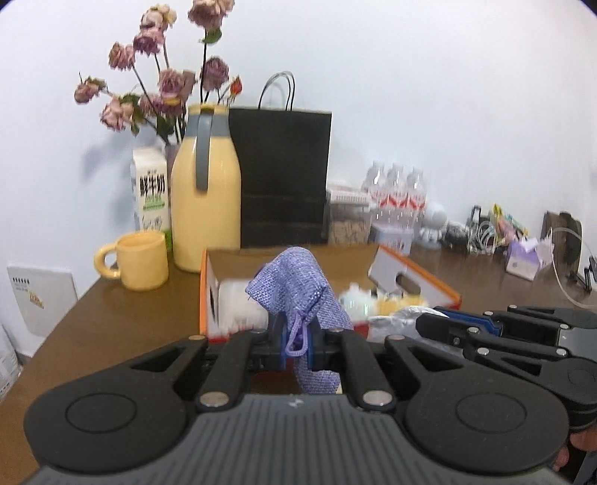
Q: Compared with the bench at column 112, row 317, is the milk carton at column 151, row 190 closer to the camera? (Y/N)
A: N.
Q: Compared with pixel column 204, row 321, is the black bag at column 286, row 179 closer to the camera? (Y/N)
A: N.
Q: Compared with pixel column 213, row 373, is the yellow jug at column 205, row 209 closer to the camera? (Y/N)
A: N.
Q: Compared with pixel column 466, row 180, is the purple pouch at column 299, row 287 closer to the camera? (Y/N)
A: Y.
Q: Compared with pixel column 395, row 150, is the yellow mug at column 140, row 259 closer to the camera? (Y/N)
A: Y.
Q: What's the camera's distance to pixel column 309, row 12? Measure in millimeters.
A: 550 mm.
